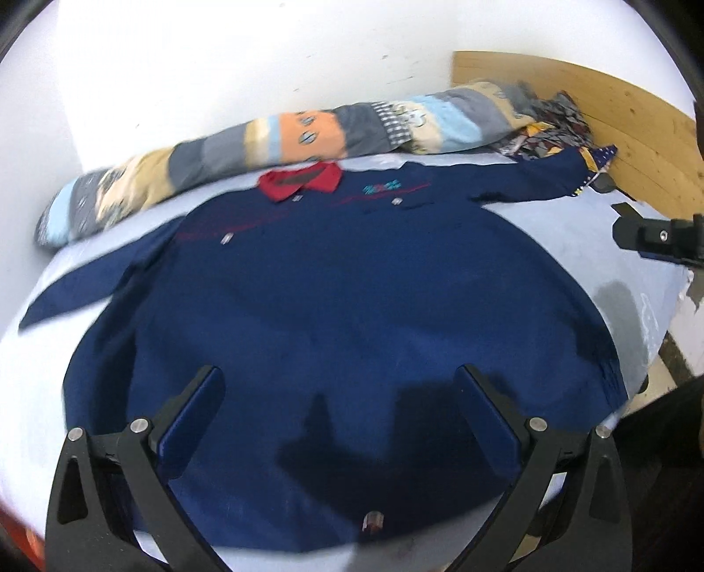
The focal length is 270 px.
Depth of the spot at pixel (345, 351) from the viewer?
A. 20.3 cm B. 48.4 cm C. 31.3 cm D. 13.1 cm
A
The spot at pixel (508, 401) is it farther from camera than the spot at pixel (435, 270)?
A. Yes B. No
B
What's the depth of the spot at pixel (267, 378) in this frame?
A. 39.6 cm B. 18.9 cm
B
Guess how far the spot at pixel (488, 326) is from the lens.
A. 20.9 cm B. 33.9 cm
A
